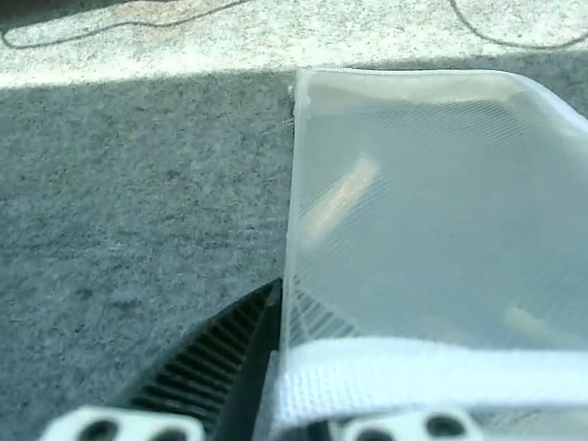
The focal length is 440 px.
depth to the point at column 104, row 426 (cm): 8
Distance (the point at column 293, row 102, the point at column 238, row 269) (cm): 11
est. distance the point at column 482, row 323 to the point at column 183, row 203 (cm): 16
the point at column 160, row 224 ↔ the point at column 171, row 366 distance (cm): 16
the point at column 482, row 323 distance to camera (cm): 17
depth separation the point at column 171, row 366 to the point at column 160, row 224 (cm): 15
the point at column 238, row 269 z-depth (cm): 22
depth to the point at column 183, row 203 (cm): 24
